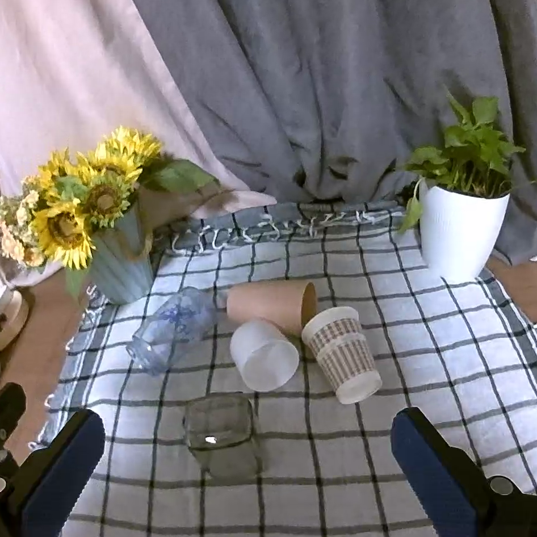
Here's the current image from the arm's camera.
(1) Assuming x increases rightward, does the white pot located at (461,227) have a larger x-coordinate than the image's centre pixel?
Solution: yes
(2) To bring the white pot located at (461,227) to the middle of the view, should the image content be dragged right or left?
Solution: left
